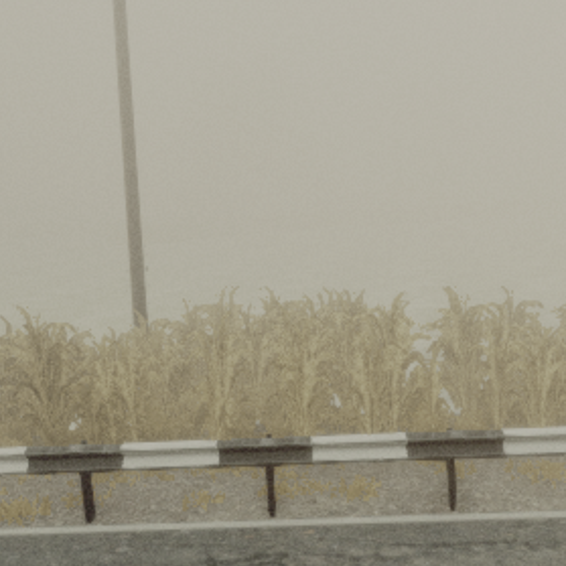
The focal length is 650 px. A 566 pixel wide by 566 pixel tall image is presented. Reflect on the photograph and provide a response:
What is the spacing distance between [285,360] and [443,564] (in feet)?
12.0

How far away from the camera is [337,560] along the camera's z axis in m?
5.80

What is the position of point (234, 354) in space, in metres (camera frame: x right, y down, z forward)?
(-0.71, 1.10, 9.83)

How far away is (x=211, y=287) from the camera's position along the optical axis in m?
31.2

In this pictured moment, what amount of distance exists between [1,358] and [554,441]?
8.68 metres

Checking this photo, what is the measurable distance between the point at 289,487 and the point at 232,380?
2.26 m

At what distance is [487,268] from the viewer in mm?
31368

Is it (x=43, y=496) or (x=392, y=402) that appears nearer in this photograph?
(x=43, y=496)

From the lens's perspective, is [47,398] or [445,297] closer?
[47,398]

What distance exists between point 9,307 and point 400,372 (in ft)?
78.2

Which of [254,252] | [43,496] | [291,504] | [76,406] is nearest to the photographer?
[291,504]

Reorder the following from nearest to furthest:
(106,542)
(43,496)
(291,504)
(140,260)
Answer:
(106,542)
(291,504)
(43,496)
(140,260)

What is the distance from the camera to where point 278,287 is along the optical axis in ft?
97.8

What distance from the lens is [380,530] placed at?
6.35m

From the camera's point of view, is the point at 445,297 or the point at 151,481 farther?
the point at 445,297

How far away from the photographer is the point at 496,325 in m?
9.39

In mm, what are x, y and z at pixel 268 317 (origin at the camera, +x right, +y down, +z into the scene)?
(-235, 675, 12016)

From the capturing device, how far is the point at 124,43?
42.6ft
